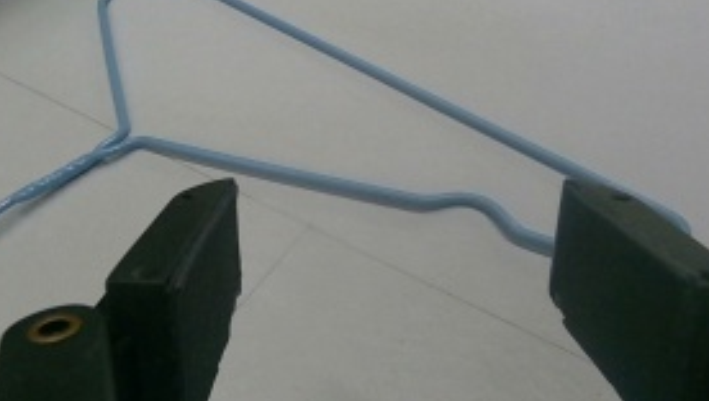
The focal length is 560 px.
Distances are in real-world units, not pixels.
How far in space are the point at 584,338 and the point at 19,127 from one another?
0.262m

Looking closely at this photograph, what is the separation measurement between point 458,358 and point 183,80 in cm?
18.7

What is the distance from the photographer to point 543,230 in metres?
0.196

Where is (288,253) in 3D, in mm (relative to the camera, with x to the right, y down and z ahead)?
(-23, 19, 198)

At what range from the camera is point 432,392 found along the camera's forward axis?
0.530 ft

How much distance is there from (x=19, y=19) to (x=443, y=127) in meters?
0.263

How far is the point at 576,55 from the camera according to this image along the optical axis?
259mm

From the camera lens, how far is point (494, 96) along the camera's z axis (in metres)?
0.245

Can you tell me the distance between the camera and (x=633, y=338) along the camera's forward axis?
8.0cm

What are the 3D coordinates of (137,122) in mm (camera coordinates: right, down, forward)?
(-99, -36, 253)

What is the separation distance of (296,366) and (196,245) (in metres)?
0.103

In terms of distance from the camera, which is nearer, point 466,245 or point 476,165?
point 466,245

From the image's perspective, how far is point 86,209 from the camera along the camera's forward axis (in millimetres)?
220

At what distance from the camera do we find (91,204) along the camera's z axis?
0.726ft

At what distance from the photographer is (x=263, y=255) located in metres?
0.198

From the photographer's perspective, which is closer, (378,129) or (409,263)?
(409,263)

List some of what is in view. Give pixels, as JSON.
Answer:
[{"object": "light blue wire hanger", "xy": [183, 152]}]

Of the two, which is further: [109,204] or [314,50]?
[314,50]
